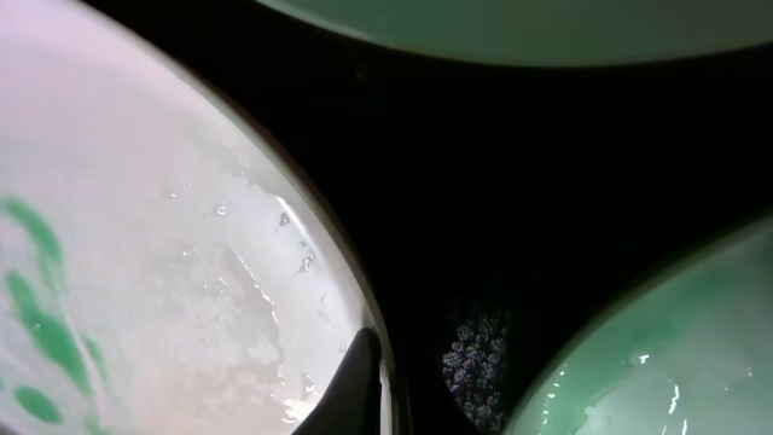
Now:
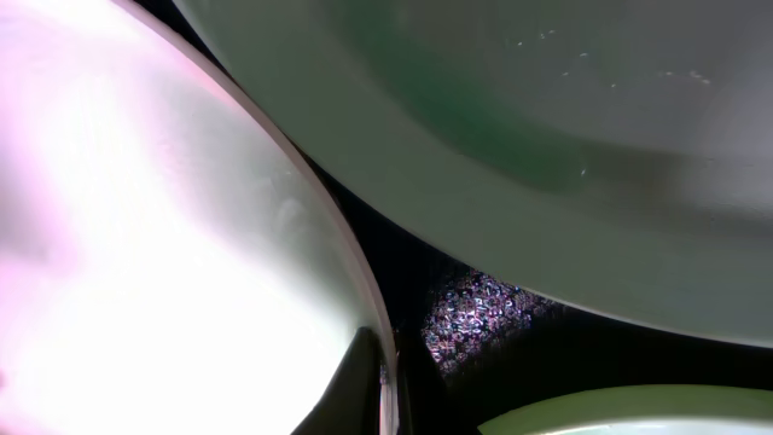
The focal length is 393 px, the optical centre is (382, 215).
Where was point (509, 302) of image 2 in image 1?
moved
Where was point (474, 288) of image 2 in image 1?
moved
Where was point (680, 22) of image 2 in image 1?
out of view
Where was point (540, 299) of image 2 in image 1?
moved
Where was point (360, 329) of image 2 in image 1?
on the gripper
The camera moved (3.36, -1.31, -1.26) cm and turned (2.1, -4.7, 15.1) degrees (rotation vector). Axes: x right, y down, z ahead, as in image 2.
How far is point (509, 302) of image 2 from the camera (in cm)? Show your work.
Match in image 1: it moved, so can't triangulate
Estimated depth ≈ 9.0 cm
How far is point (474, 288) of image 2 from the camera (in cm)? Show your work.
Match in image 1: it moved, so can't triangulate
Estimated depth ≈ 9.0 cm
